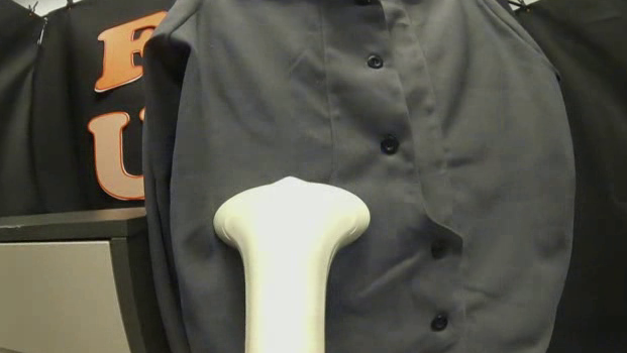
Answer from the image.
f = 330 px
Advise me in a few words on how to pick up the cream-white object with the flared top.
Grip it around its narrower neck.
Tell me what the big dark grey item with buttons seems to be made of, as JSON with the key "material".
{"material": "fabric"}
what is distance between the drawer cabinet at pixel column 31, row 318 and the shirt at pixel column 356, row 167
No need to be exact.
39cm
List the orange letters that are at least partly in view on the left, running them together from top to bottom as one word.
RU
